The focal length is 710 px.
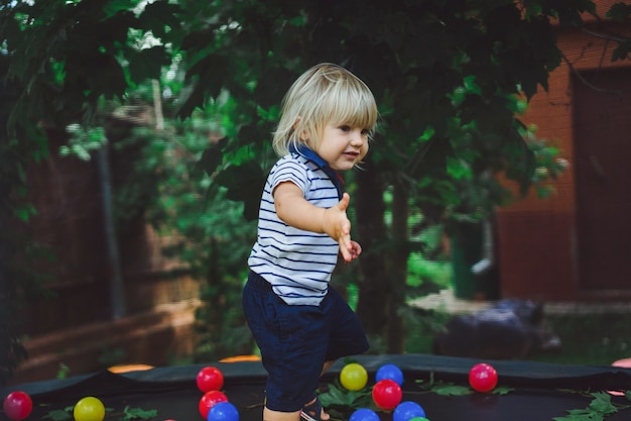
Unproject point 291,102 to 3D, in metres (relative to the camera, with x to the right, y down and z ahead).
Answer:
(-0.06, -0.25, 1.66)

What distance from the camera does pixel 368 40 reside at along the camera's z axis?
2154mm

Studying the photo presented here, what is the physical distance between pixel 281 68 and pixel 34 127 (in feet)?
2.90

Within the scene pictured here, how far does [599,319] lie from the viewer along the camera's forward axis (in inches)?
125

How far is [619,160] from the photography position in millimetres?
2836

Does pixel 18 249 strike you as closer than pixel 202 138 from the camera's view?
Yes

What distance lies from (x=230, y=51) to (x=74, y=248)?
1.80 meters

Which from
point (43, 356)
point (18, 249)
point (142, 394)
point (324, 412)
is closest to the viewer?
point (324, 412)

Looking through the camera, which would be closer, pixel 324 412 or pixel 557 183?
pixel 324 412

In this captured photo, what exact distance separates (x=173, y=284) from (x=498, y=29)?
2728 mm

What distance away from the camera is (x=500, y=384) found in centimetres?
224

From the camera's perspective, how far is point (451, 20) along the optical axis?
213 cm

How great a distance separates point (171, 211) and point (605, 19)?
8.68 feet

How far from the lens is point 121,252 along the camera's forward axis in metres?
4.16

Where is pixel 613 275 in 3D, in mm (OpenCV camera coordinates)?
(1282, 278, 3078)

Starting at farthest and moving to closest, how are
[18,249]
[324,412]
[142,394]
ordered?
[18,249]
[142,394]
[324,412]

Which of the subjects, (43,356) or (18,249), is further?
(43,356)

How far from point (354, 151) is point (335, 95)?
0.13 meters

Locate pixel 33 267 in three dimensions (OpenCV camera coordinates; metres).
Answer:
(-1.24, 0.25, 3.14)

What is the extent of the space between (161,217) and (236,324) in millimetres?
749

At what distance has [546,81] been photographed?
2.18 metres

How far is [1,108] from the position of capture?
2.64 meters

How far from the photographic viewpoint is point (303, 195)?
5.13 ft
